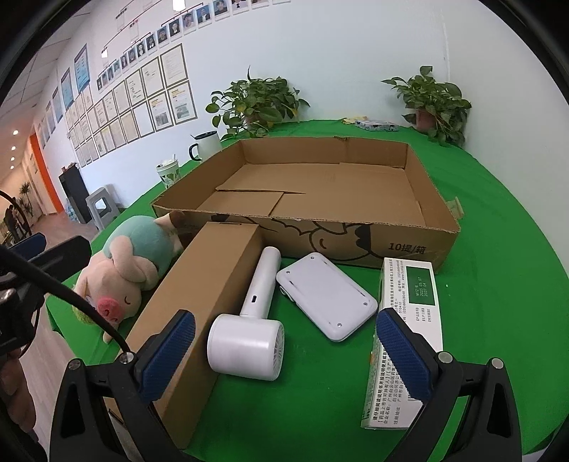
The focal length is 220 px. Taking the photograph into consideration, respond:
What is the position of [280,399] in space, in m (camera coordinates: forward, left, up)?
(0.167, 0.004, -0.140)

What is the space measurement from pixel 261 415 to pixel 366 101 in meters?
1.40

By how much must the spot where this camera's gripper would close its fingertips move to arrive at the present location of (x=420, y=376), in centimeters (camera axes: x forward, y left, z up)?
(-6.8, -5.0, -1.3)

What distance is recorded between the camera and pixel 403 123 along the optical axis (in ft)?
3.34

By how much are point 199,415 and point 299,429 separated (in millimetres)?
96

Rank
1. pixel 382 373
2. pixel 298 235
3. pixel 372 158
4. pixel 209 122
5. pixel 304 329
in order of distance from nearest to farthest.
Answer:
pixel 382 373 < pixel 304 329 < pixel 298 235 < pixel 372 158 < pixel 209 122

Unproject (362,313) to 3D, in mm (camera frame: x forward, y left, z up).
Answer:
(205, -78, -68)

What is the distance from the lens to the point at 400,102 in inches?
37.17

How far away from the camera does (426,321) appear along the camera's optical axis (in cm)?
17.0

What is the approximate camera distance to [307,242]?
10.89 inches

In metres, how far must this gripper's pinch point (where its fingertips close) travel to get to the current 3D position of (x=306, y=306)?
0.10

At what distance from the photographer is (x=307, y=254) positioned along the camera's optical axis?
0.952ft

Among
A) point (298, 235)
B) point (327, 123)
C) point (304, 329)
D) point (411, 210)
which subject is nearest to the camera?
point (304, 329)

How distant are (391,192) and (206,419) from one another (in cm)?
45.2

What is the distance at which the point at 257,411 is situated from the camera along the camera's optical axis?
160 millimetres

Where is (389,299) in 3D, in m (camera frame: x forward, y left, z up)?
(0.196, -0.104, -0.052)

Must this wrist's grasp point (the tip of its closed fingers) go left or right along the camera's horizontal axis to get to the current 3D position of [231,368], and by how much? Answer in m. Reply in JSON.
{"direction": "left", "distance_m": 0.047}

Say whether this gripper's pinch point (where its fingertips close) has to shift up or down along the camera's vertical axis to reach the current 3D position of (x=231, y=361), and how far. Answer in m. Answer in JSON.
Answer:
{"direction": "down", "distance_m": 0.061}

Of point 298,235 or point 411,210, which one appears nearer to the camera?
point 298,235

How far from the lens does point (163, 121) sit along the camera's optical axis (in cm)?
142.7

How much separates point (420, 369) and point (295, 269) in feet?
0.65

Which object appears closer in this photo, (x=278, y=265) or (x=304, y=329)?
(x=304, y=329)

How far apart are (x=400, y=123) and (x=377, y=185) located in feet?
3.30

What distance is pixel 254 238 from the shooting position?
0.884 ft

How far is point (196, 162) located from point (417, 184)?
70.3 centimetres

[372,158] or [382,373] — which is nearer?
[382,373]

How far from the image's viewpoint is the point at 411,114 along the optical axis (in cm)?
94.8
